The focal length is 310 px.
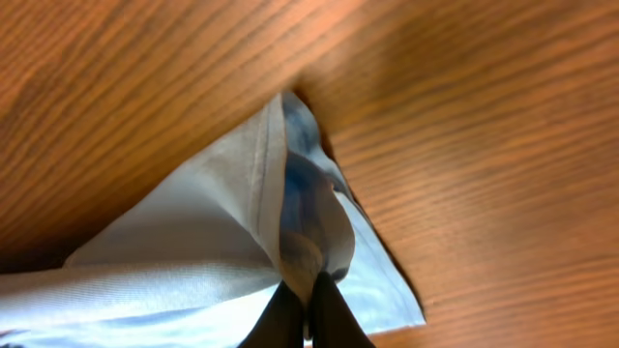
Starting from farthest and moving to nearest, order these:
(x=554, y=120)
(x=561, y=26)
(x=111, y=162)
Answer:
(x=111, y=162), (x=554, y=120), (x=561, y=26)

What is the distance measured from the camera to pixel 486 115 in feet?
0.575

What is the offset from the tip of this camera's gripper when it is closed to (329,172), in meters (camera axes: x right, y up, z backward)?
(0.015, 0.035, -0.109)

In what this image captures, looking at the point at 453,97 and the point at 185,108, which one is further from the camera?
the point at 185,108

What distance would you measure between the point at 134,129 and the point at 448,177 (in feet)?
0.696

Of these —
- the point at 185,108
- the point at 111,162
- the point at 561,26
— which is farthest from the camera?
the point at 111,162

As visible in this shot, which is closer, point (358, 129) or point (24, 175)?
point (358, 129)

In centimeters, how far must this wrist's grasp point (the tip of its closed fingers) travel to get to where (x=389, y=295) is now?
17.7

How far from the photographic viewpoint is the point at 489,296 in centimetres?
23.6

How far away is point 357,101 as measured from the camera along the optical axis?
183 mm

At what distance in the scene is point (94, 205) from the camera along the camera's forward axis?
0.259 meters

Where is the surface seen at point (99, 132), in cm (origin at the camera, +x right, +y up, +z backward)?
(-14.9, 2.9, -22.4)

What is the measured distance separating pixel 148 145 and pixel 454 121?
20.2cm

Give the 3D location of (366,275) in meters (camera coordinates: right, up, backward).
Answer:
(0.045, -0.078, -0.240)

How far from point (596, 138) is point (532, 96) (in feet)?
0.147

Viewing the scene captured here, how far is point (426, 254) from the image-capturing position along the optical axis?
0.228 m

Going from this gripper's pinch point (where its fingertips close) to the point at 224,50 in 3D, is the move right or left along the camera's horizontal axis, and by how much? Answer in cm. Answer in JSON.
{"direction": "left", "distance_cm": 4.7}

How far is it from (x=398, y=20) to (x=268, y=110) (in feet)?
0.286

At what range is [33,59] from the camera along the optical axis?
0.672 ft

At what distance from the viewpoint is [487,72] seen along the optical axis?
0.165 m

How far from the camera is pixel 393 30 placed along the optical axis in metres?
0.163

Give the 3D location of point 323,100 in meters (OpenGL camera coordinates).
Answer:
(0.010, 0.043, -0.186)

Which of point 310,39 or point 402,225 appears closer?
point 310,39

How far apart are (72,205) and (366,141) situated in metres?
0.250

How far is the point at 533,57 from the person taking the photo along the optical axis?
158mm

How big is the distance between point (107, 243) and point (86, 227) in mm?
26

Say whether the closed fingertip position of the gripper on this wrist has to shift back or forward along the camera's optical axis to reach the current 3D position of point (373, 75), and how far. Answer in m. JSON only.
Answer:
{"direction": "forward", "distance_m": 0.080}
